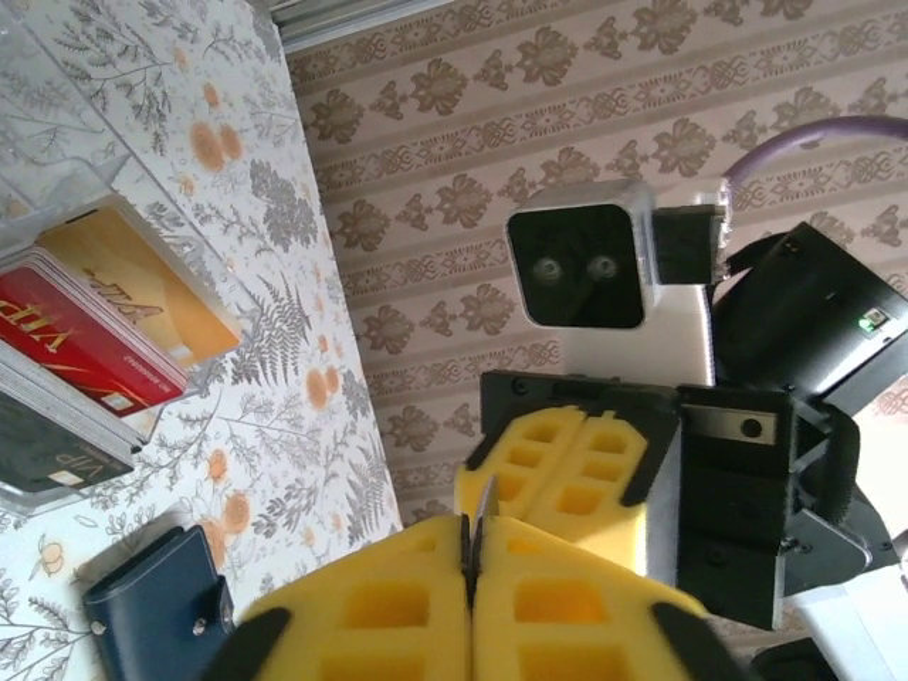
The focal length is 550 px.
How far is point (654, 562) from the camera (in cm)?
13.2
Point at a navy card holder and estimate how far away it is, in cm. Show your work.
Position in the image: (158, 620)
Endpoints: (95, 636), (227, 589)
Size in pixels = sqrt((227 - 95)^2 + (636 - 589)^2) = 140 px
Actual size ≈ 7.7 cm
Distance = focal length * actual size / size in pixels = 550 * 7.7 / 140 = 30.2 cm
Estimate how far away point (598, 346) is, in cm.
18.8
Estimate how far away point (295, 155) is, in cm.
61.2
